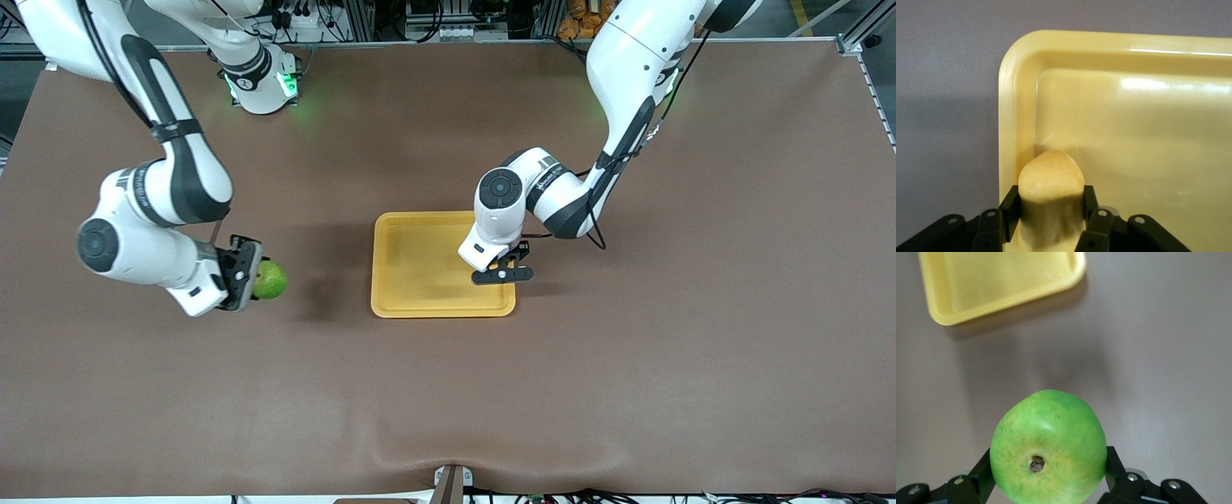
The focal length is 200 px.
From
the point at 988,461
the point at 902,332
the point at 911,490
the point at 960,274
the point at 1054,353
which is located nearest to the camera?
the point at 911,490

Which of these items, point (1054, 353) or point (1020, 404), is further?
point (1054, 353)

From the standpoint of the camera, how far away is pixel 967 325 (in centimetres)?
34.6

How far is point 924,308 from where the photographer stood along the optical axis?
0.367 metres

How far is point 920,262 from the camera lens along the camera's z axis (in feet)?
1.223

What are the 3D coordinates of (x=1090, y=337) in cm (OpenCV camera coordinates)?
(3.7, -6.2, 30.1)

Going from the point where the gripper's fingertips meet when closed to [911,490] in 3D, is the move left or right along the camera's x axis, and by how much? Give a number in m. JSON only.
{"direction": "left", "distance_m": 0.063}

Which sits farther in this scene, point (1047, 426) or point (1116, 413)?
point (1116, 413)

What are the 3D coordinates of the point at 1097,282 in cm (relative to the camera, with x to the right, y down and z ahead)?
(4.9, -14.4, 30.1)

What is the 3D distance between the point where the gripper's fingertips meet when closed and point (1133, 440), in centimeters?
16.3

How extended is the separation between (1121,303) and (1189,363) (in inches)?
4.91

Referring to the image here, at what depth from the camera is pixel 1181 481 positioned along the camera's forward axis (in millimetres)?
100

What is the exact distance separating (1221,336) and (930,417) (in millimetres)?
471

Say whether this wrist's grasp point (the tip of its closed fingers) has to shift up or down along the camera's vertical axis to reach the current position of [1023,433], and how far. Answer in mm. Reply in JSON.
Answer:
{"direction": "up", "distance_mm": 28}

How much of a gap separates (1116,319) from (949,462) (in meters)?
0.362

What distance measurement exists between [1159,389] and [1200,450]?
9.4cm

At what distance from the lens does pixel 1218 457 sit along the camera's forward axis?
0.261 m

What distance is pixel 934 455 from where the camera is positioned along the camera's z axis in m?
0.352

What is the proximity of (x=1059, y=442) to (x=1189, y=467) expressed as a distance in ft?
0.792

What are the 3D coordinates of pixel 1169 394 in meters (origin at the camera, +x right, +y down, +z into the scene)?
(0.143, 0.022, 0.276)

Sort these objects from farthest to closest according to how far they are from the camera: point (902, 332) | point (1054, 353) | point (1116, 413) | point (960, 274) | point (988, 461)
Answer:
point (902, 332) > point (960, 274) > point (1054, 353) > point (1116, 413) > point (988, 461)

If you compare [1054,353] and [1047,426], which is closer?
[1047,426]

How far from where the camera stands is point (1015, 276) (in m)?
0.330

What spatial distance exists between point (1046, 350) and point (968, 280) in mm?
191

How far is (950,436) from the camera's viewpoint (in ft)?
1.138

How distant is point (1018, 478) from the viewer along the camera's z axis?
0.118 meters

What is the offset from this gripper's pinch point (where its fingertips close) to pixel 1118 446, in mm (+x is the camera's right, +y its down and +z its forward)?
(86, 37, 124)
